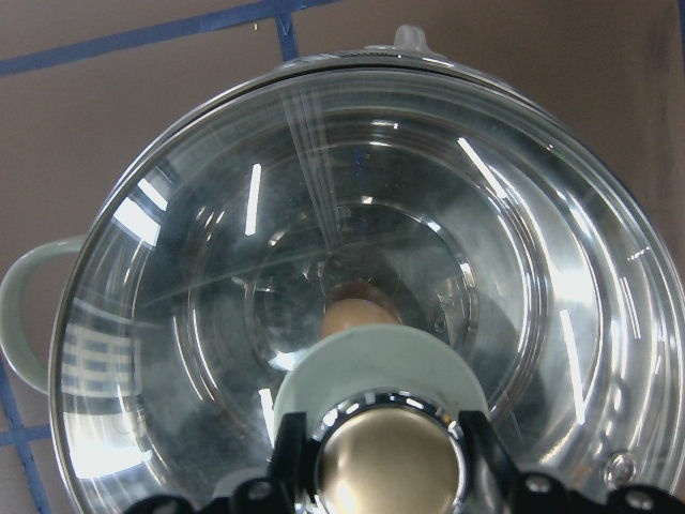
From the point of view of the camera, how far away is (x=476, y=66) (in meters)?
0.30

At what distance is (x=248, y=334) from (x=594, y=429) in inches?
6.63

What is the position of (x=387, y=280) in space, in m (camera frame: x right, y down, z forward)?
(0.021, 0.015, 0.273)

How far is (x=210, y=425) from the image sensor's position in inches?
9.35

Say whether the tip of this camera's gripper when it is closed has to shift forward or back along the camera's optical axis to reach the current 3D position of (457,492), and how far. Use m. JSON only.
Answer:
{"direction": "back", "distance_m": 0.027}

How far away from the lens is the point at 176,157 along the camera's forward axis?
187 millimetres

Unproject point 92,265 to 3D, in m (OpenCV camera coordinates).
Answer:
(-0.097, 0.004, 0.187)

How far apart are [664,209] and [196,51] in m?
0.31

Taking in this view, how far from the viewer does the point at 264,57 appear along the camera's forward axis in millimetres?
301

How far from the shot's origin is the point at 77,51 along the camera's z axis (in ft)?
0.99

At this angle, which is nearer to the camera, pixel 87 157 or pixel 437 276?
pixel 437 276

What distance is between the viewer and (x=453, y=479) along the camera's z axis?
0.436ft

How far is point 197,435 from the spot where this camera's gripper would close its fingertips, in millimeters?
111

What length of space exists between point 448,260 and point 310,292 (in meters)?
0.08

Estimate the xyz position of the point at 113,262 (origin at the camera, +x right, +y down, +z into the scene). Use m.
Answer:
(-0.093, 0.004, 0.195)

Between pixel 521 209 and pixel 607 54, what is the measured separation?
151mm

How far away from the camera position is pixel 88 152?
0.31m

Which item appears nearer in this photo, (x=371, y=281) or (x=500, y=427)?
(x=500, y=427)

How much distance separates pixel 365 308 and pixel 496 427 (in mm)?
89

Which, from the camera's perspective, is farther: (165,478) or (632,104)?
(632,104)

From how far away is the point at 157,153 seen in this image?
18.1 centimetres

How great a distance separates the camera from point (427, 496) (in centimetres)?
13.2

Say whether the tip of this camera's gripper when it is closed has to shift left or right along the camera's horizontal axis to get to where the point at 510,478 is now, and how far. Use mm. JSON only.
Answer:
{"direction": "right", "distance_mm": 27}

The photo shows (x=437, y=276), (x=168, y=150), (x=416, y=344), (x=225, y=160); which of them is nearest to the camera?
(x=416, y=344)

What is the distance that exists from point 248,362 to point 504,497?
172mm

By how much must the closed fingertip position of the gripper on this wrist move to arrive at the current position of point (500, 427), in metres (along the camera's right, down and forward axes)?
(0.065, 0.028, 0.090)

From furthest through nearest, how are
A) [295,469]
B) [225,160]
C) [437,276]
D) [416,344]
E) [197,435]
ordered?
1. [437,276]
2. [197,435]
3. [225,160]
4. [416,344]
5. [295,469]
